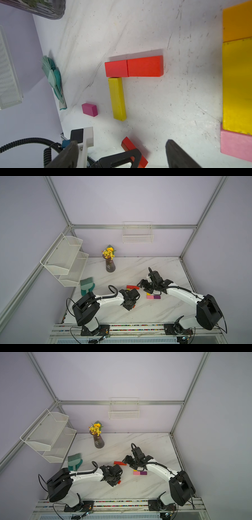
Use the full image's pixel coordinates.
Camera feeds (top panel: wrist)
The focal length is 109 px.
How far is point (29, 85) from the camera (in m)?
0.550
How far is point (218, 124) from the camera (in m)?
0.138
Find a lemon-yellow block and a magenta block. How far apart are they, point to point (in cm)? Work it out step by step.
Lemon-yellow block: at (117, 98), depth ≈ 23.0 cm
Magenta block: at (89, 109), depth ≈ 31.9 cm
Offset in the image plane ≈ 9.4 cm
Depth offset = 31.9 - 23.0 = 8.9 cm
Distance = sqrt(offset in the image plane^2 + depth offset^2) = sqrt(9.4^2 + 8.9^2) = 12.9 cm
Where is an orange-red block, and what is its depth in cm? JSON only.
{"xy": [144, 66], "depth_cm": 17.3}
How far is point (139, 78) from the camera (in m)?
0.200
